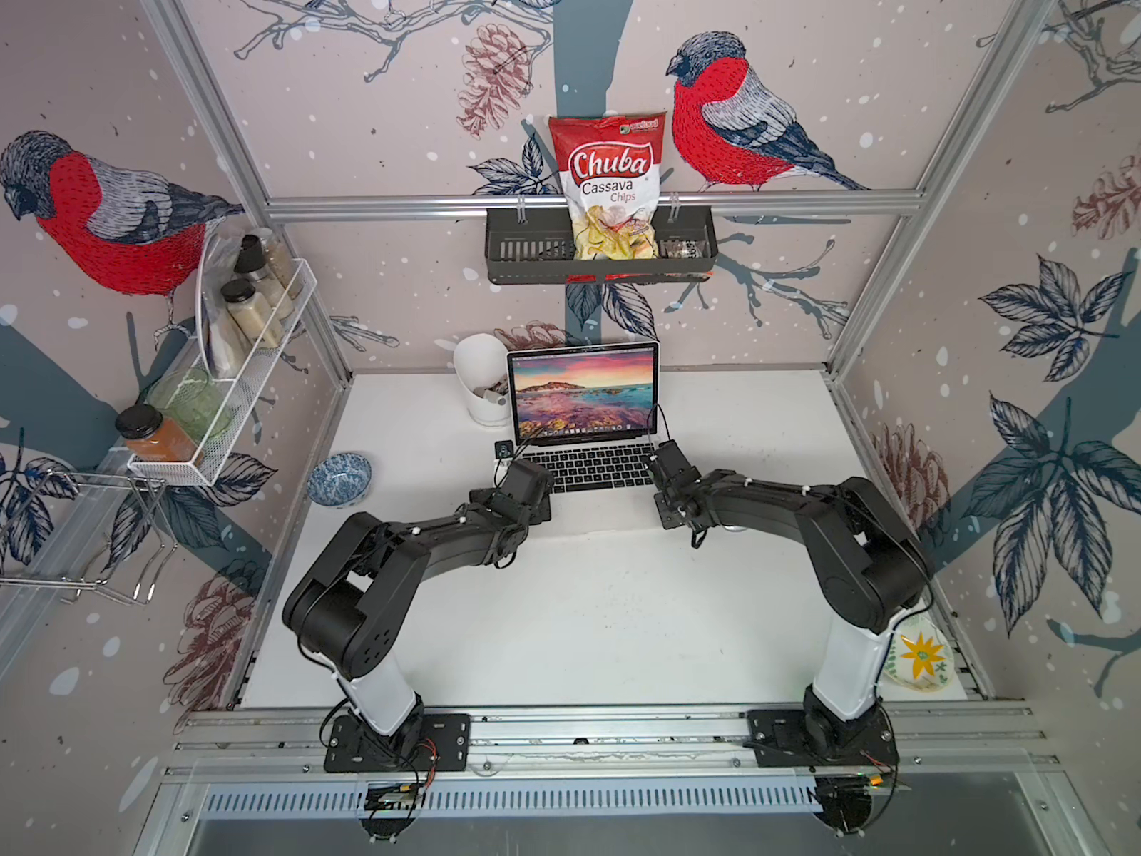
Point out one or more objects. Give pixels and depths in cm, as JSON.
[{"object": "white wire spice shelf", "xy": [250, 292], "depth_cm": 76.1}, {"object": "green glass jar", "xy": [204, 410], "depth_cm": 67.8}, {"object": "red cassava chips bag", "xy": [612, 185], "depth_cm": 84.0}]
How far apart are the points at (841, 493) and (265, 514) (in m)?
0.967
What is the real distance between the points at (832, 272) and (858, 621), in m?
0.834
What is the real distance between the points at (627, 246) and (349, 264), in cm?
58.4
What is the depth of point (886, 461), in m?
1.105
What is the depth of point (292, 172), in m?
0.911
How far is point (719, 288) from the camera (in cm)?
114.7
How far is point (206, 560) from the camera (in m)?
0.820
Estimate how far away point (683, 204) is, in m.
0.922
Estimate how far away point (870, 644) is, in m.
0.533
